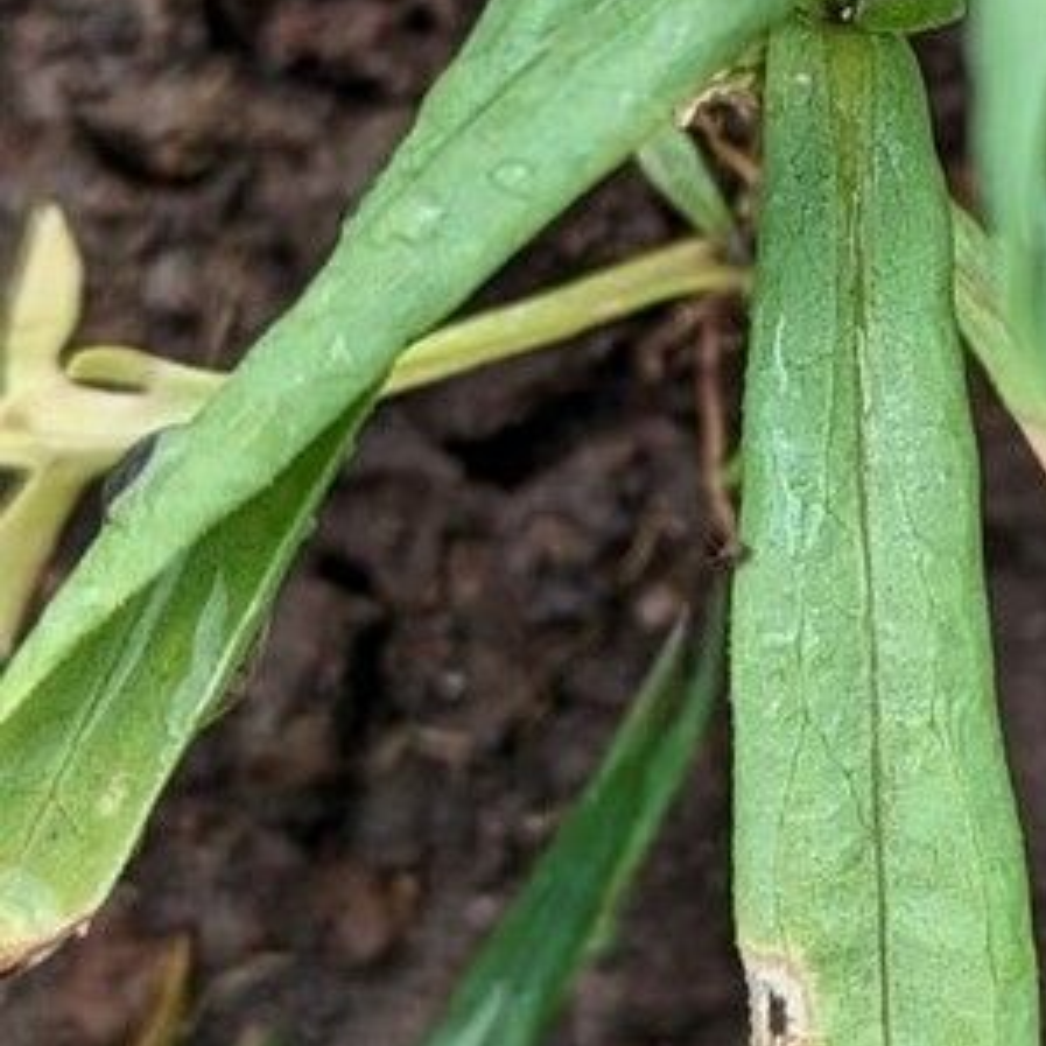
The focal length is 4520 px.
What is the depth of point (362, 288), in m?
0.190
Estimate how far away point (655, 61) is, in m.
0.193
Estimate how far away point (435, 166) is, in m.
0.191
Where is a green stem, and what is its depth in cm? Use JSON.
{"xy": [467, 334], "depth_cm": 23.1}
